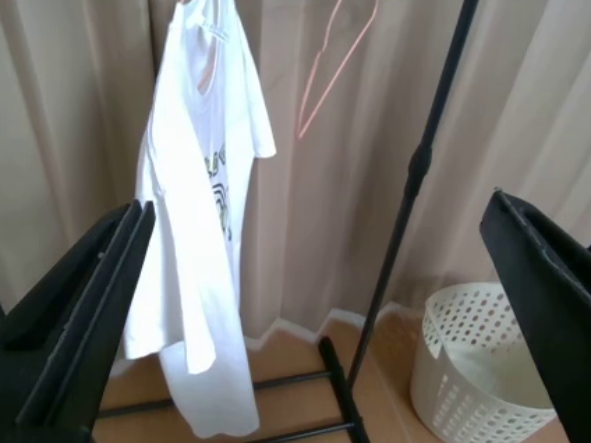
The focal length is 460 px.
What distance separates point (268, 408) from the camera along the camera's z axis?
1.26 meters

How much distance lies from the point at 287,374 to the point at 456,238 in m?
0.64

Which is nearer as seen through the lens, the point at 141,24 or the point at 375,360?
the point at 141,24

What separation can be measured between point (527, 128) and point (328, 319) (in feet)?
2.64

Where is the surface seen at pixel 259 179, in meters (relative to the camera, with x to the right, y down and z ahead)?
(-0.078, -0.093, 0.996)

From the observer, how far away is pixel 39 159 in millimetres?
883

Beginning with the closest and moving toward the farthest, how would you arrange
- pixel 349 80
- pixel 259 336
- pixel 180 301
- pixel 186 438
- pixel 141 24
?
pixel 180 301 < pixel 141 24 < pixel 349 80 < pixel 186 438 < pixel 259 336

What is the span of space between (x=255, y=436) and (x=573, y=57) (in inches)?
47.19

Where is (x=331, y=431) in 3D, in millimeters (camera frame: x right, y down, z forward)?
(95, 564, 1215)

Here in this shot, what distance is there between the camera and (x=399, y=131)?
42.43 inches

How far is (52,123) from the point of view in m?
0.81

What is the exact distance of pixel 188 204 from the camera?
0.51 metres

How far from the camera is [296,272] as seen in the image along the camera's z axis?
1319 mm

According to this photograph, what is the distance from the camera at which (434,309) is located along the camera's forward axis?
4.092 ft

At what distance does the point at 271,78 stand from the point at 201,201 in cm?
42.3

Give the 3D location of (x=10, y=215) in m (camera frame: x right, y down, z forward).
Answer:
(-0.593, -0.013, 0.928)

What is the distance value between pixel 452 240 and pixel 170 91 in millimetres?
1084

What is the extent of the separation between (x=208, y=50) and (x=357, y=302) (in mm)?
1078

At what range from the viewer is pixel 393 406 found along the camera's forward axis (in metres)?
1.30

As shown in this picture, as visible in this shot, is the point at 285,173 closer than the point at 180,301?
No

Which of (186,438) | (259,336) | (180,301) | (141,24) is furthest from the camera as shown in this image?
(259,336)

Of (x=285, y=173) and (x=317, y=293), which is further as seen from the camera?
(x=317, y=293)

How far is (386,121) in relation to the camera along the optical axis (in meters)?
1.07
